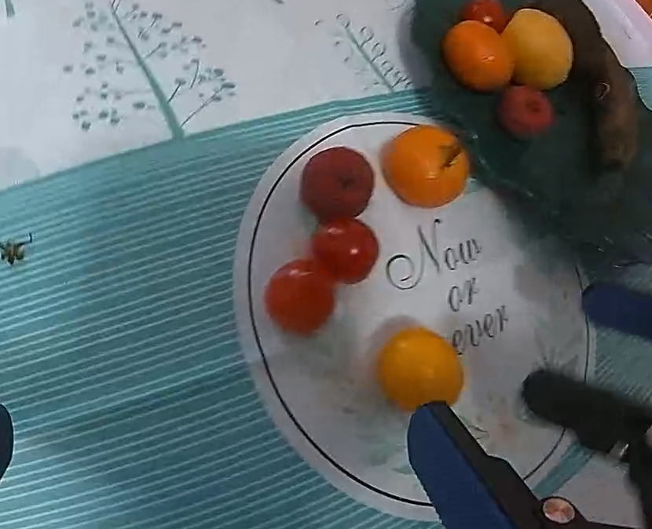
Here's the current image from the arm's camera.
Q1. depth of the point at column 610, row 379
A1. Seen from the camera, the point at column 610, row 379 lies at a depth of 24.0 cm.

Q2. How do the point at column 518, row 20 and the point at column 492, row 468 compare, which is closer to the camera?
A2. Between the point at column 518, row 20 and the point at column 492, row 468, the lens is nearest to the point at column 492, row 468.

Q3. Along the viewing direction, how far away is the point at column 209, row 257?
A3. From the lens, the point at column 209, row 257 is about 19.8 cm away.

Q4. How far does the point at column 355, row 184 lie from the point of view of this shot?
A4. The estimated depth of the point at column 355, row 184 from the camera is 20.4 cm.

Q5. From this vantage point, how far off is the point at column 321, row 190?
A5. Measured from the camera, the point at column 321, row 190 is 20.0 cm away.

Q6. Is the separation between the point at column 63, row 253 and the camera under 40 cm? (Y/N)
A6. Y

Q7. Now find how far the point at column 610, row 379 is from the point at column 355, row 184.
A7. In the real scene, the point at column 355, row 184 and the point at column 610, row 379 are separated by 18.8 cm, point to point.

